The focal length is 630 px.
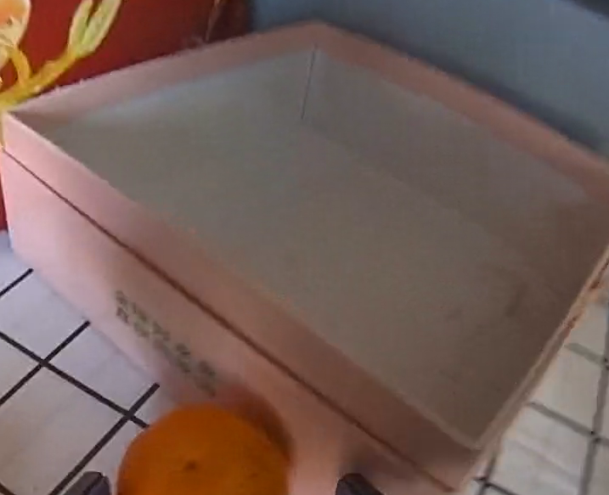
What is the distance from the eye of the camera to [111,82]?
0.820 ft

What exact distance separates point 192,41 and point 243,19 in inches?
2.83

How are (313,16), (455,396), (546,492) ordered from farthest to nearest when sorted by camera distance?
(313,16) → (455,396) → (546,492)

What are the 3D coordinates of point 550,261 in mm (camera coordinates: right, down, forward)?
(124, 4, 303)

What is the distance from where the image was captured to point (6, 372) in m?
0.204

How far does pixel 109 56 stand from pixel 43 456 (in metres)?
0.163

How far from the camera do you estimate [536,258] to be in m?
0.310

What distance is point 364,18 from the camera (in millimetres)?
347

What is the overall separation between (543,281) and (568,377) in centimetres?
6.0

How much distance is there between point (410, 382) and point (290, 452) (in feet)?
0.243

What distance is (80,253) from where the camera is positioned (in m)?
0.211

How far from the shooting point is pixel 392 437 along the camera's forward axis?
0.150 meters

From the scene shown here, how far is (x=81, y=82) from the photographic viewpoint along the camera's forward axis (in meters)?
0.239

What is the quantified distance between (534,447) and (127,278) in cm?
16.2

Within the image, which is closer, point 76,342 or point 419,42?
point 76,342

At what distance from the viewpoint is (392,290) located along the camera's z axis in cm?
27.5

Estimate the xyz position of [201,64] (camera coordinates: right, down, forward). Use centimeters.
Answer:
(-4.6, -8.7, 28.7)

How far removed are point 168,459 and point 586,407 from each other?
18.2 cm

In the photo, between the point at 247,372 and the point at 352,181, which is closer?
the point at 247,372

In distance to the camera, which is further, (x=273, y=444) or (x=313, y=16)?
(x=313, y=16)

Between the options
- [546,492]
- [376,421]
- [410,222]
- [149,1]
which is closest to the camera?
[376,421]

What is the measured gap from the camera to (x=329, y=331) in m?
0.248

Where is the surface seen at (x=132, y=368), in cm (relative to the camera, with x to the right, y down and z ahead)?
(-6.1, 4.2, 21.7)
